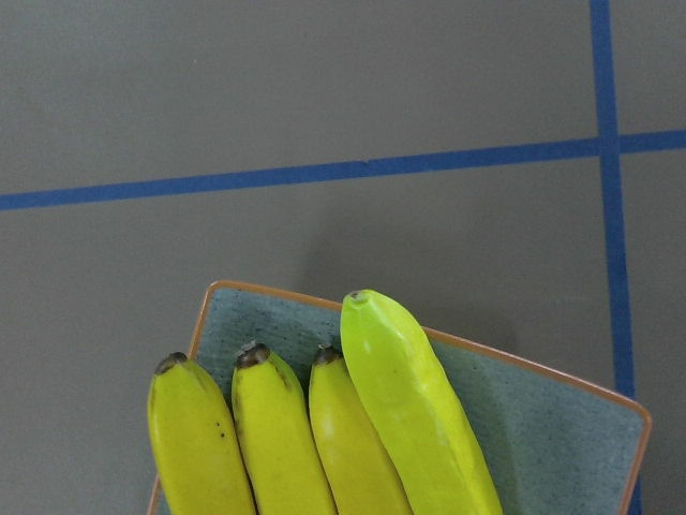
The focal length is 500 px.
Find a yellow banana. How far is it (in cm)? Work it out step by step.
Position in the image: (200, 471)
Edge pixels: (152, 449), (234, 428)
Size in the image = √((234 - 152)² + (449 - 428)²) = 85 px
True size ≈ 3.5 cm
Depth = focal length · true size / size in the image = 500 · 3.5 / 85 = 20.6 cm
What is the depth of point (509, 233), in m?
0.28
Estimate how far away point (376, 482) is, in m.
0.22
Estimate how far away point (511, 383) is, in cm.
22.7
